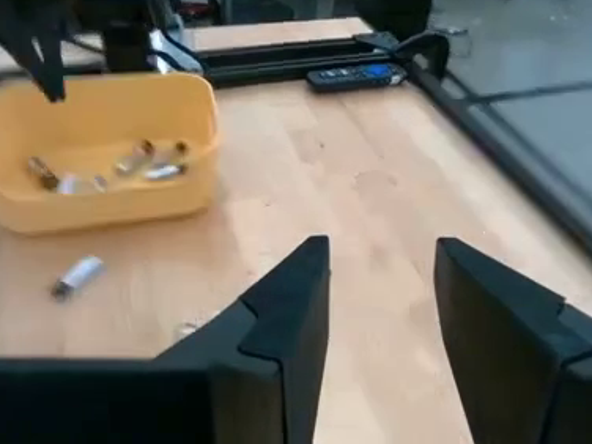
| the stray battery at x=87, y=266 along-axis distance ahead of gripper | 0.257 metres. |
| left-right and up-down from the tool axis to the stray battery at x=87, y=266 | 0.213 metres to the left, then 0.164 metres down. |
